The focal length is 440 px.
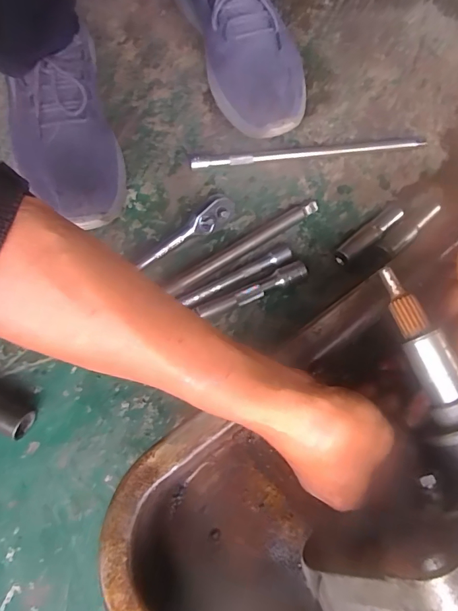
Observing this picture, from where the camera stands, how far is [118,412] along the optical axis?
1.254 feet

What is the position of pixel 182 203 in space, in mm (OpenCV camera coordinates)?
(-48, -105, 447)

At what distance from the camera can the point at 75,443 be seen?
0.37m

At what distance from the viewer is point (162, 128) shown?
47.2cm

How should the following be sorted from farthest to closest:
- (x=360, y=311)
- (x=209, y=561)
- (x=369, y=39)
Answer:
(x=369, y=39), (x=209, y=561), (x=360, y=311)

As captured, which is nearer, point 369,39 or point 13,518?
point 13,518

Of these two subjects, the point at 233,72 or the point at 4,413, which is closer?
the point at 4,413

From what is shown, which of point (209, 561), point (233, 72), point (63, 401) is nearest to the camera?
point (209, 561)

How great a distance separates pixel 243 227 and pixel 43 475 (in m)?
0.29

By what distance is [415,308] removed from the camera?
0.928ft

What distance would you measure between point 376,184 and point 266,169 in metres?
0.12

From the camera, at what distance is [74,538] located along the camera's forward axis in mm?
350

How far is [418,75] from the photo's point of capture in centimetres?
50.0

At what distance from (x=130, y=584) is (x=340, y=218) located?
1.186 ft

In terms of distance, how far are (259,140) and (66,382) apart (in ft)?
1.02

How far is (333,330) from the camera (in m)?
0.31

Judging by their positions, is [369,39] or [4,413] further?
[369,39]

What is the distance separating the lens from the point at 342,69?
19.97 inches

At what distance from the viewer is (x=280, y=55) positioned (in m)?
0.45

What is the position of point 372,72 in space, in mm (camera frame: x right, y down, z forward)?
(164, -267, 498)

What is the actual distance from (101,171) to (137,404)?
0.717ft

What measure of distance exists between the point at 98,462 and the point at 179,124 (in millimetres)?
352

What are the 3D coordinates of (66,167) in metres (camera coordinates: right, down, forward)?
(-0.150, -0.127, 0.403)
